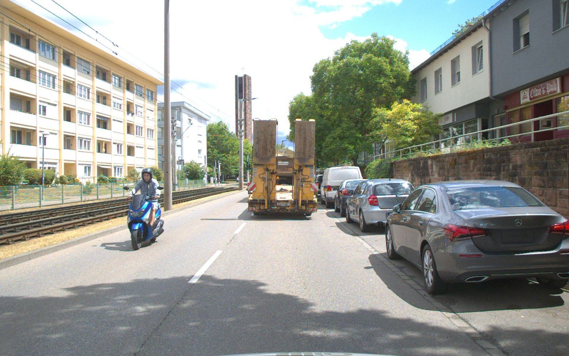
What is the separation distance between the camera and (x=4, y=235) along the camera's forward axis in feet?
46.5

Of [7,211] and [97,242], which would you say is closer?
[97,242]

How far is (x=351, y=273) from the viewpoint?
7858 millimetres

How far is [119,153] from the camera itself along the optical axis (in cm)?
5860

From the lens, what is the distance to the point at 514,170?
9768 mm

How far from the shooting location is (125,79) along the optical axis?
59690 millimetres

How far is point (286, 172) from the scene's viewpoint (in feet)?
91.9

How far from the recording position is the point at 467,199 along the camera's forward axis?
20.6 ft

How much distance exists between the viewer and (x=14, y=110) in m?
39.1

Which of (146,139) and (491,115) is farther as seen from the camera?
(146,139)

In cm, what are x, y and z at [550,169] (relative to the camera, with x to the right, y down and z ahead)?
(463, -10, 847)

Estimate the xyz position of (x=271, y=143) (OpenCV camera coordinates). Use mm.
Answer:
(-638, -1054, 16935)

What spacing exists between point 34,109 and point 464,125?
36.4m

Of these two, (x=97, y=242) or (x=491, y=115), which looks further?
(x=491, y=115)

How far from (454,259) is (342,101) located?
22.4m

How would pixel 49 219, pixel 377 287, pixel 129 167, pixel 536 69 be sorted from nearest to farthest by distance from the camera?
pixel 377 287
pixel 536 69
pixel 49 219
pixel 129 167

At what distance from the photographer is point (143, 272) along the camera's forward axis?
775 centimetres

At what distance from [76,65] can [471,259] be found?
50430 millimetres

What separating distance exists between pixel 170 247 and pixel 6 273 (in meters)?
3.31

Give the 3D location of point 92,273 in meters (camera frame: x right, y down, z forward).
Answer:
(-3.13, 1.49, 7.63)

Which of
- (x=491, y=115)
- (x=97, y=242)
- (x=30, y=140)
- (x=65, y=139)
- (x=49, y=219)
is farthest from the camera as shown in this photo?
(x=65, y=139)

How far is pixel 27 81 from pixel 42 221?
29158mm

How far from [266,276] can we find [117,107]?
2180 inches
